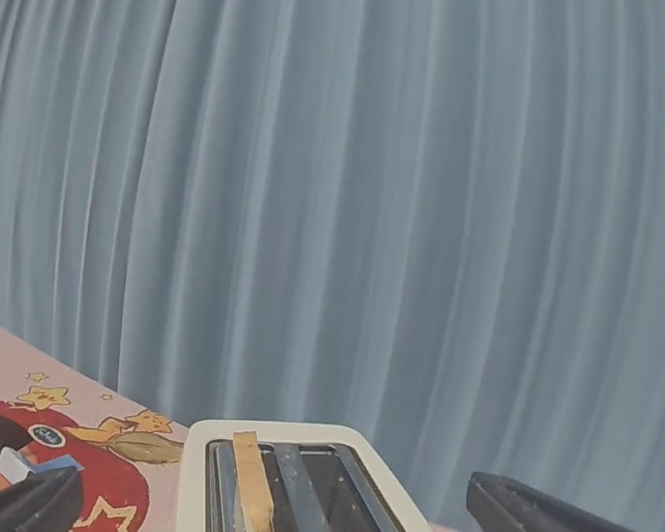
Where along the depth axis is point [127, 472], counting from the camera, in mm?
406 millimeters.
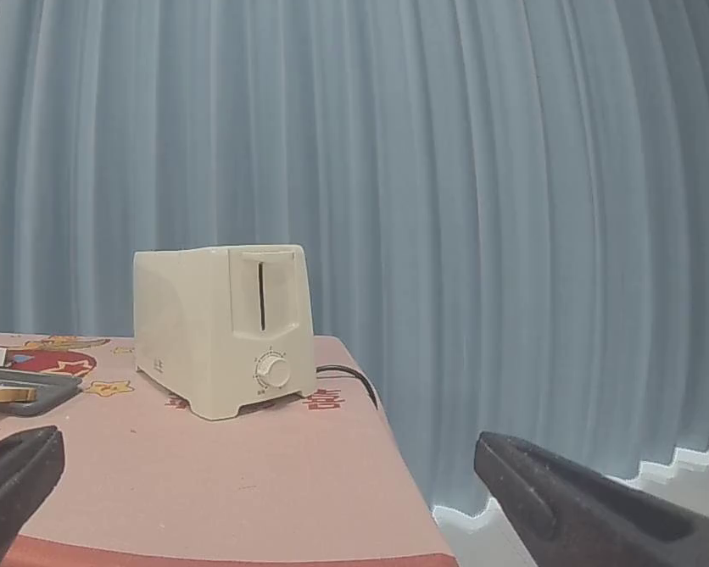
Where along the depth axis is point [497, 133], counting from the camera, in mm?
1352 millimeters.
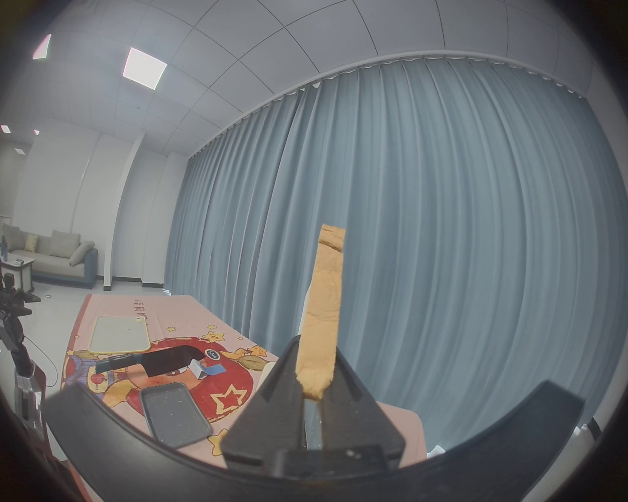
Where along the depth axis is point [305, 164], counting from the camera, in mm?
1175 millimeters.
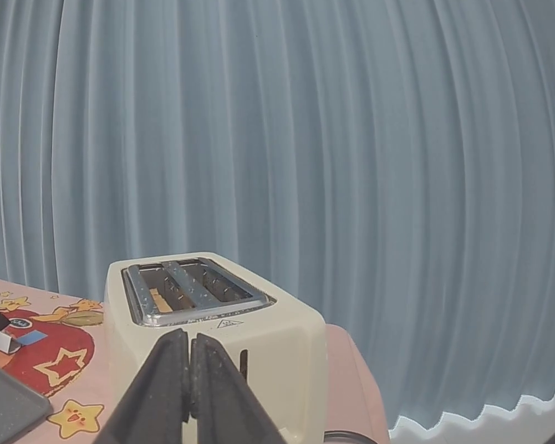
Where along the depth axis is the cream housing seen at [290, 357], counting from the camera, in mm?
158 millimeters.
